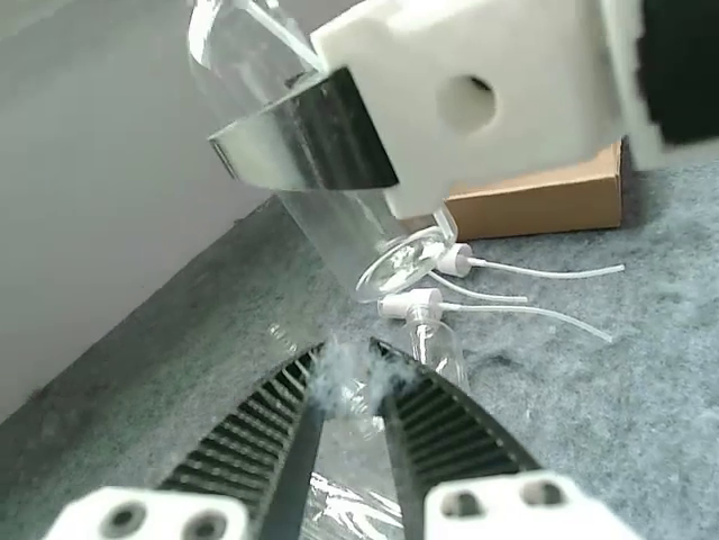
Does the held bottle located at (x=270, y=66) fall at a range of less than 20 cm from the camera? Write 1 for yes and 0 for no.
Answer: 1
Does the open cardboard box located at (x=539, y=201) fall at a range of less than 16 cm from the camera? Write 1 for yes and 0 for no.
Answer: 0
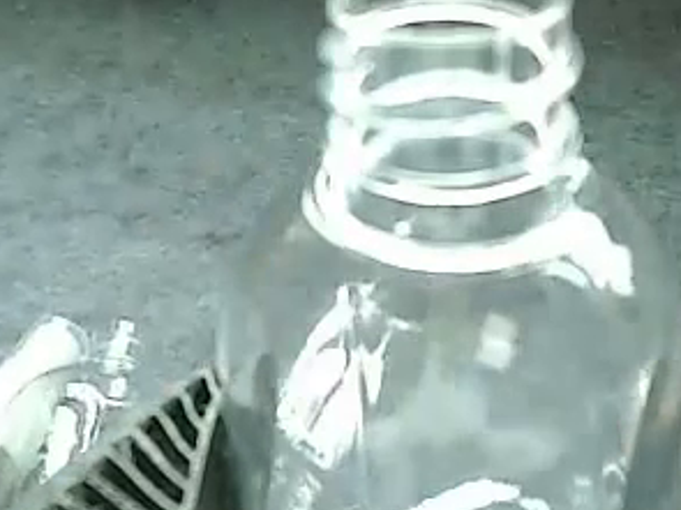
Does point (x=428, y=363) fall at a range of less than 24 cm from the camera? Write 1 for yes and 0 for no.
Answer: 1
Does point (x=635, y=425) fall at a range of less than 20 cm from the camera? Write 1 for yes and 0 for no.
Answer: 1
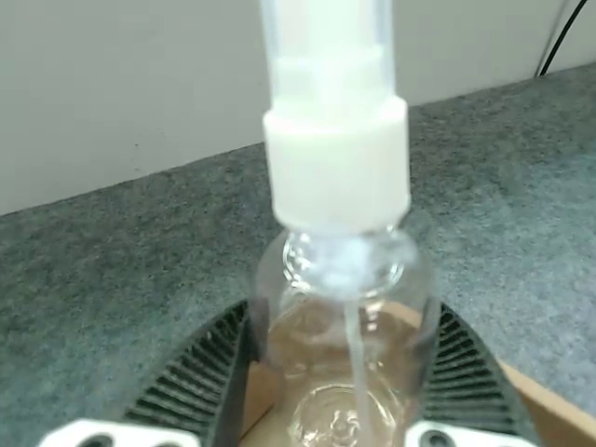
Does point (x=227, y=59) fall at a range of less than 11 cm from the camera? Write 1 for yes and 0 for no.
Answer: 0
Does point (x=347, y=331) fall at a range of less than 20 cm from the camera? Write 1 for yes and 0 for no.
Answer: 1
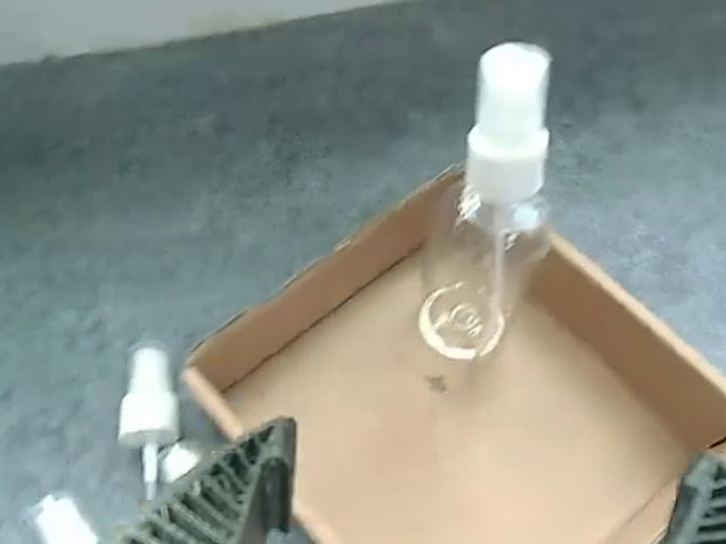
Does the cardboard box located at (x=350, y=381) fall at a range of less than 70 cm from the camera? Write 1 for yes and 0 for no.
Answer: 1
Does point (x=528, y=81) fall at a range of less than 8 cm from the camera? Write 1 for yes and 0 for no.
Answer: 0
